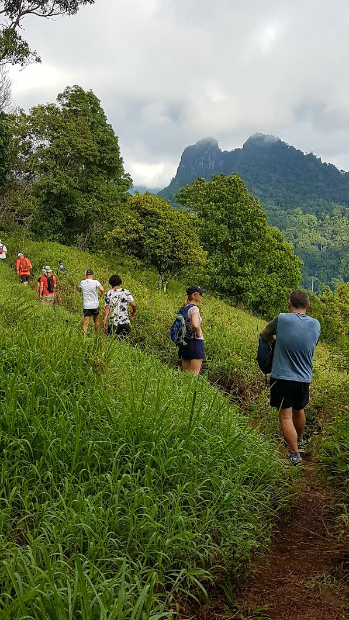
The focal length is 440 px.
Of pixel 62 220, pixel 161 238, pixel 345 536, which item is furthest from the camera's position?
pixel 62 220

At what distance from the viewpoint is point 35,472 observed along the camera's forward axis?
2.89 m

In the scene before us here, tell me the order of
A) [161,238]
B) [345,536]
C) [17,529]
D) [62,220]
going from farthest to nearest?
[62,220]
[161,238]
[345,536]
[17,529]

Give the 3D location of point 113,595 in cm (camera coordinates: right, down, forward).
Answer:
(-29, 134, 193)

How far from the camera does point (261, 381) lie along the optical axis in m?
7.14

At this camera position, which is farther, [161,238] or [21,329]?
[161,238]

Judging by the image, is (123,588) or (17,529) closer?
(123,588)

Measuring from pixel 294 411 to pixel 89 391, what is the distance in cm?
207

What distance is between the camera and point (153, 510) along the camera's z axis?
104 inches

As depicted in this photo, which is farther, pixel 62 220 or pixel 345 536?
pixel 62 220

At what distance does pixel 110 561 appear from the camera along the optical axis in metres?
2.30

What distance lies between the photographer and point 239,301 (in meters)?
28.7

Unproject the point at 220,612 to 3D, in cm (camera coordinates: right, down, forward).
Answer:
(27, 175, 241)

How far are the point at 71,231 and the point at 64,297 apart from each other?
14.2 metres

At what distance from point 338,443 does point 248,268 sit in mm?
24540

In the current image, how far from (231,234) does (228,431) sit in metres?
26.1

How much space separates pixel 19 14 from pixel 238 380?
14.5 meters

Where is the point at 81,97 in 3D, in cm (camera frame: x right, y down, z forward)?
(-582, -1304, 2831)

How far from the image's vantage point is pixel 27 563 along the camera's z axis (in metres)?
2.06

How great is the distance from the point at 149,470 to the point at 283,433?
5.74 feet

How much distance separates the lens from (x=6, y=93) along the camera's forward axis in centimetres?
3256

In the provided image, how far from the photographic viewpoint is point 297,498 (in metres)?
3.62

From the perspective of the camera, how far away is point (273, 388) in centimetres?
437
